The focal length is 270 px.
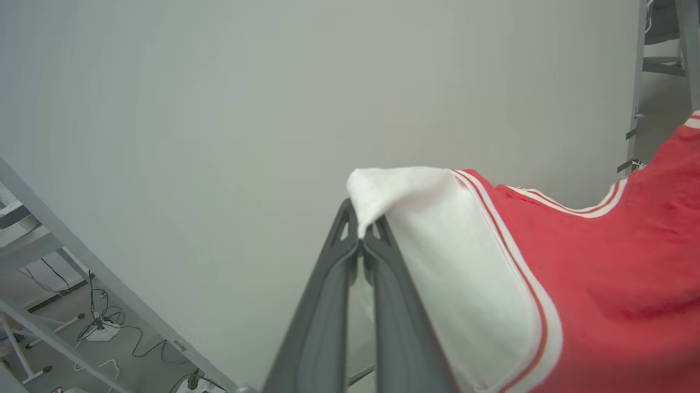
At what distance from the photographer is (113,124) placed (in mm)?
338

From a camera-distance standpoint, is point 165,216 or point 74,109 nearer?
point 74,109

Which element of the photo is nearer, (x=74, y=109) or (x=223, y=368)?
(x=74, y=109)

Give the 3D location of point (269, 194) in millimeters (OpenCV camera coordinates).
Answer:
(-129, 10, 433)

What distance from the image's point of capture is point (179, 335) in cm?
48.6

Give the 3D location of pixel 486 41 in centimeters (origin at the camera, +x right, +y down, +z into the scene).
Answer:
(23.9, -25.7, 45.8)

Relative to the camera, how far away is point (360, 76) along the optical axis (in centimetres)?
41.2

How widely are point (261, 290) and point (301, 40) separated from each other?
1.410ft

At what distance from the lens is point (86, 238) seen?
378 millimetres

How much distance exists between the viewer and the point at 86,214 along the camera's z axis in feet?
1.202

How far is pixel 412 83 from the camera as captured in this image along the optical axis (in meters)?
0.442

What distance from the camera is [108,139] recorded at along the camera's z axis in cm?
34.2

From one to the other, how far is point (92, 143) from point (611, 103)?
1.011 metres

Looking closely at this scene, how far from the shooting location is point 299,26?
363 millimetres

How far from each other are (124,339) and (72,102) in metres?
1.413

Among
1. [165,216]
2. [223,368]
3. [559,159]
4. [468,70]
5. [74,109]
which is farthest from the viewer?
[559,159]

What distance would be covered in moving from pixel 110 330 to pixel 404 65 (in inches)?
70.48
